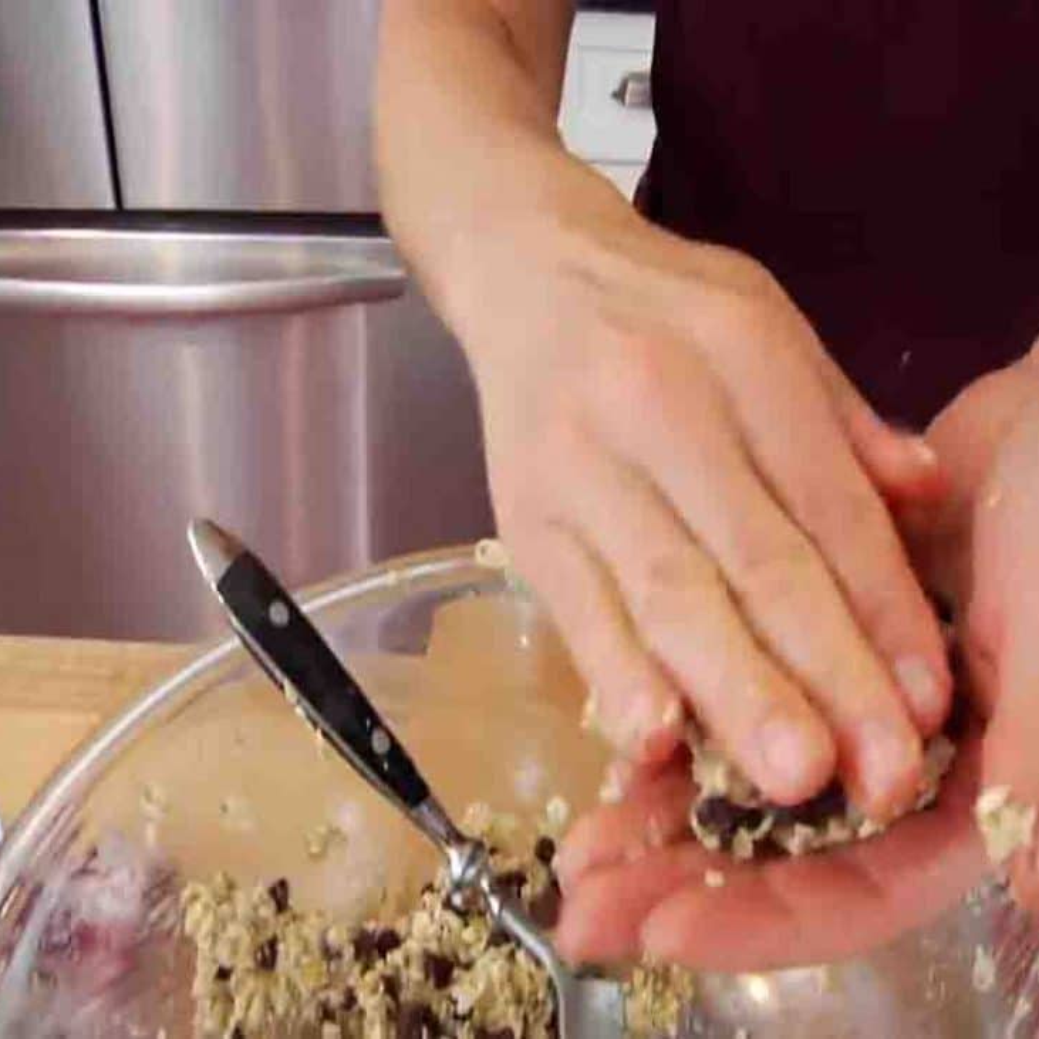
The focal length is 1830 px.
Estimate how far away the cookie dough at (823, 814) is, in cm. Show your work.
Edge pixels: (689, 753), (954, 757)
Physical size ≈ 7.6 cm
Apparent size = sqrt((954 - 689)^2 + (757 - 753)^2) = 265 px
Depth = focal length * physical size / apparent size = 1830 * 7.6 / 265 = 52.5 cm
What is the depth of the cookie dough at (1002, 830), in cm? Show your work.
Edge pixels: (1000, 786), (1000, 866)
Physical size ≈ 2.0 cm
Apparent size = 866 - 786 = 80 px
Depth = focal length * physical size / apparent size = 1830 * 2.0 / 80 = 45.8 cm
